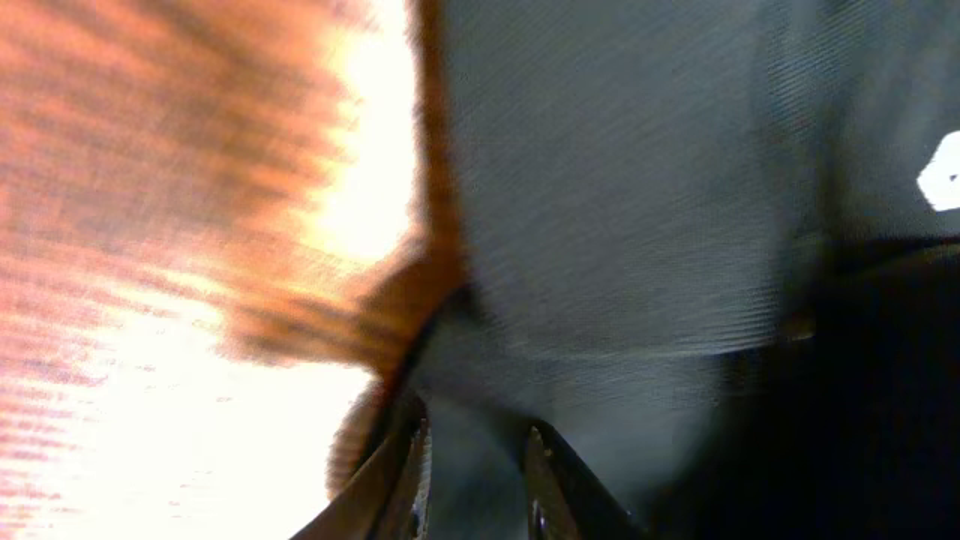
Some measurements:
Is the black garment at (x=698, y=137) still farther away than 1 cm along the line the tool tip is pointing? True or false?

True.

How much higher or lower than the tool line is the black garment at (x=698, y=137), as seen by the wrist camera? Use cm.

Up 5.4 cm.

How should I move, left or right, to get my gripper in line with the black garment at (x=698, y=137)?

Right.

